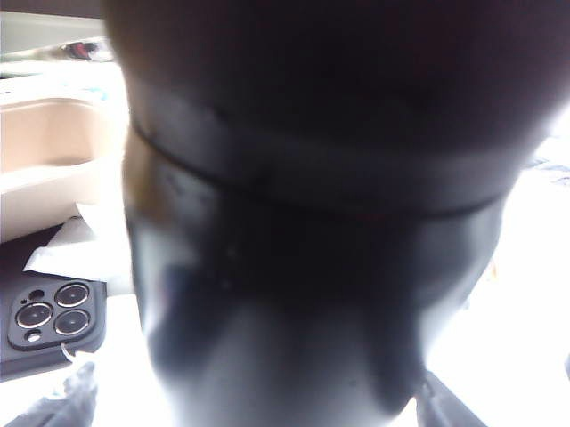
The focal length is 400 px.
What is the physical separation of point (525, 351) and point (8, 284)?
0.31 m

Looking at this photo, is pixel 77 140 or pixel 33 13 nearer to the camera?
pixel 77 140

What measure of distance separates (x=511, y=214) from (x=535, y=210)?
1.24 inches

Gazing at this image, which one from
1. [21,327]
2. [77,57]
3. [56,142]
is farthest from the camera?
[77,57]

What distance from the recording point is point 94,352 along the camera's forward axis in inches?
8.38

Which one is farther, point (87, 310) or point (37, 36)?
point (37, 36)

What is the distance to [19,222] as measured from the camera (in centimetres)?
24.2

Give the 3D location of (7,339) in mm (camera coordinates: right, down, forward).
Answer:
(-141, 62, 200)

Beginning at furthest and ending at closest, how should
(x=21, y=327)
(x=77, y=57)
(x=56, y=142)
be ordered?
(x=77, y=57), (x=56, y=142), (x=21, y=327)

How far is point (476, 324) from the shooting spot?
0.27 meters

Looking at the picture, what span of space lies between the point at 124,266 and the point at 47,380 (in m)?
0.07

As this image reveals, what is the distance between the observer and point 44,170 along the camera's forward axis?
316 millimetres

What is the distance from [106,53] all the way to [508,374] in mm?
478

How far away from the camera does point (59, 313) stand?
0.704 feet

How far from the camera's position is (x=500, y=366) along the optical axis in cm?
24.2

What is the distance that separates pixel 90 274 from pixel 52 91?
0.22 metres

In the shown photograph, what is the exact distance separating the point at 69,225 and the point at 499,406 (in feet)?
0.91

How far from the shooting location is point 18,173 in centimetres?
30.8

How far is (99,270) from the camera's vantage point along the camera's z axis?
0.786 ft

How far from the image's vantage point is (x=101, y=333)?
0.702 ft

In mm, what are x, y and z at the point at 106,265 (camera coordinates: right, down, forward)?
(-110, 30, 241)

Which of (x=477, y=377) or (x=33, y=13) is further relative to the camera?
(x=33, y=13)

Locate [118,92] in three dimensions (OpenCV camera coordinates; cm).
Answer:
(-16.4, -11.5, 38.4)
